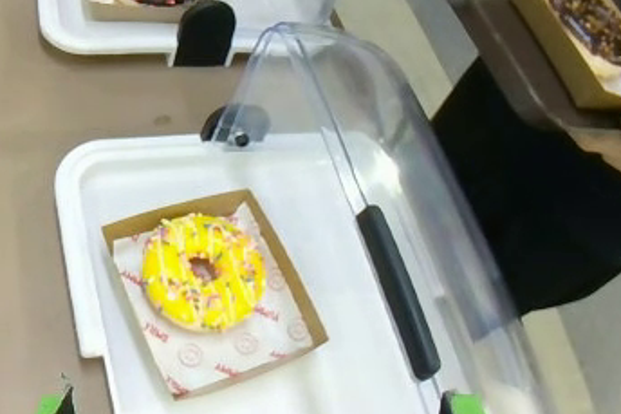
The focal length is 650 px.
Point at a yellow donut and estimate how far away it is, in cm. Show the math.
Location: (201, 263)
Edges: (143, 272), (264, 272)
Span in the image = 264 − 143 = 121 px
Physical span ≈ 9.3 cm
Distance from the camera = focal length × physical span / span in the image = 650 × 9.3 / 121 = 50.0 cm
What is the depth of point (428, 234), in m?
0.365
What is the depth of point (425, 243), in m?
0.358
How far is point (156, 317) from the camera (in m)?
0.472
